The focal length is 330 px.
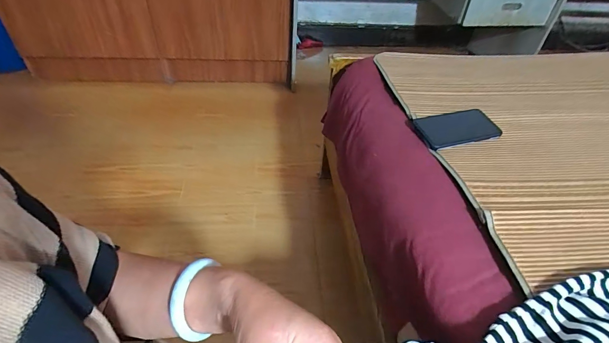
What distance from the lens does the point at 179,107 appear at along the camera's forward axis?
58.47 inches

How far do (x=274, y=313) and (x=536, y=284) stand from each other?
1.065 ft

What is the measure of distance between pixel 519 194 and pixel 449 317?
23.9 centimetres

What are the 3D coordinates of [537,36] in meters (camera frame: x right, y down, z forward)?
(0.957, -0.556, 1.361)

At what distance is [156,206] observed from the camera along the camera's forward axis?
1.041m

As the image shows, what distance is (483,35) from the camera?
1.535 meters

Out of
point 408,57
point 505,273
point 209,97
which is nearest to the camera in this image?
point 505,273

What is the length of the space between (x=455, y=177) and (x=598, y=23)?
190.7 centimetres

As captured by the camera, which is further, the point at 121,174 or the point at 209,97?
the point at 209,97

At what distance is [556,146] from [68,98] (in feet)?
6.093

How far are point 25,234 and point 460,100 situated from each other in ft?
2.365

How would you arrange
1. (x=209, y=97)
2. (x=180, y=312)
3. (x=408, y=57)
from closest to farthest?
(x=180, y=312)
(x=408, y=57)
(x=209, y=97)

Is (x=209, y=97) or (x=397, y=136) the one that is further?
(x=209, y=97)

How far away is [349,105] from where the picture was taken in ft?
2.408

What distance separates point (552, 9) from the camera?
4.130ft

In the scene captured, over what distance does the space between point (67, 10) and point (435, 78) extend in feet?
5.392

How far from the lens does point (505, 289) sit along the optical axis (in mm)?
394

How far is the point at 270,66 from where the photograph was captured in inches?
62.98

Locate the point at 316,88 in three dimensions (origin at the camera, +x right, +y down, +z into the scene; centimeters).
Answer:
(5.6, -38.0, 152.0)

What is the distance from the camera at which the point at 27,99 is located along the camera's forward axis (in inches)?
60.86

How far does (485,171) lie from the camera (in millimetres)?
525

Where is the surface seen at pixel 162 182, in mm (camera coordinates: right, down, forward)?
(-481, 37, 1122)

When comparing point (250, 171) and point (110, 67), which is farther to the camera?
point (110, 67)
